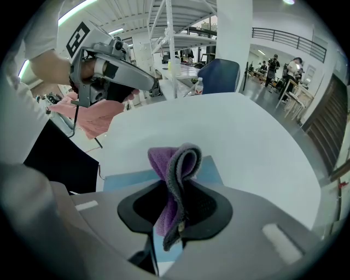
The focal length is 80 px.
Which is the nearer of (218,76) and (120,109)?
(218,76)

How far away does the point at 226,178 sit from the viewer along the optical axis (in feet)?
0.41

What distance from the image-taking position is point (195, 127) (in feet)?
0.67

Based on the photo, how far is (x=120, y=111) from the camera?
2.576 ft

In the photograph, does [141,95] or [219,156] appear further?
[141,95]

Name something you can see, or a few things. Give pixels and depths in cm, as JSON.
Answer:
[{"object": "notebook", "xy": [125, 179], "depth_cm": 13.0}, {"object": "cloth", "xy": [176, 164], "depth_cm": 9.2}]

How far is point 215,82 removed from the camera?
0.60 m

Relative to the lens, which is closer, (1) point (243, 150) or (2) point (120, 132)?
(1) point (243, 150)

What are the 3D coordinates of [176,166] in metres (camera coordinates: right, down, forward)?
(0.000, 0.033, 0.092)

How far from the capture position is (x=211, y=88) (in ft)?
2.11

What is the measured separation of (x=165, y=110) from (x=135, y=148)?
0.15 m

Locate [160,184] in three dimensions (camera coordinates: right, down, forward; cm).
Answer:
(-1.8, 5.3, 8.7)

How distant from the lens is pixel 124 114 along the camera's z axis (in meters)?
0.27

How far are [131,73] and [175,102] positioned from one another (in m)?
0.21

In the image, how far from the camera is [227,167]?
13.6 cm

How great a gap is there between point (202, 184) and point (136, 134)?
0.619ft

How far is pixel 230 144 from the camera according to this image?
166 mm

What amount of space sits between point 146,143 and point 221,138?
175mm
